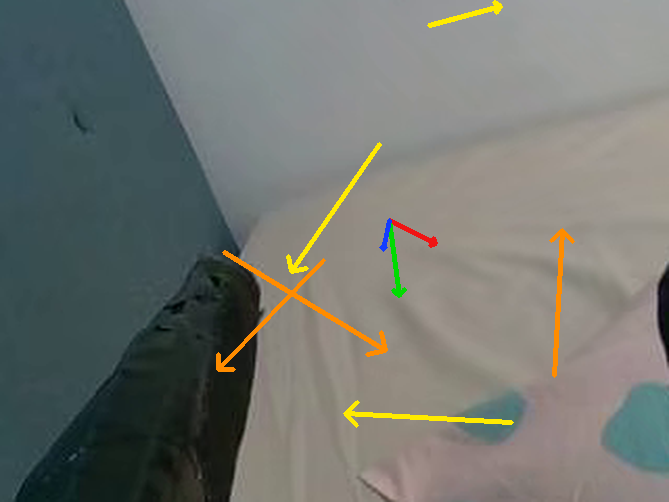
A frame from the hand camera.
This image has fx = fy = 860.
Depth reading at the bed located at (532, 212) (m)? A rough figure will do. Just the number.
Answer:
0.81
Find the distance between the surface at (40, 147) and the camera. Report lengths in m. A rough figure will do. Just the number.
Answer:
0.63
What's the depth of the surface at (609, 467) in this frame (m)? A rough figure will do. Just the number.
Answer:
0.40
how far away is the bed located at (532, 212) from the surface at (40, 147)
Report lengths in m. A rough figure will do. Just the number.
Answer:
0.44
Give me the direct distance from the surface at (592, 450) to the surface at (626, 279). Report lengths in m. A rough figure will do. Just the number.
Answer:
0.32
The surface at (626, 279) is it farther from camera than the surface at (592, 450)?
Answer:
Yes
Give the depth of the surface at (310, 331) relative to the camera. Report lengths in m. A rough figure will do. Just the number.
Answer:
0.78
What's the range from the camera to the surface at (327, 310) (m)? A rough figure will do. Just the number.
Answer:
0.79
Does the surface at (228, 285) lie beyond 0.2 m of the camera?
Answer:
No
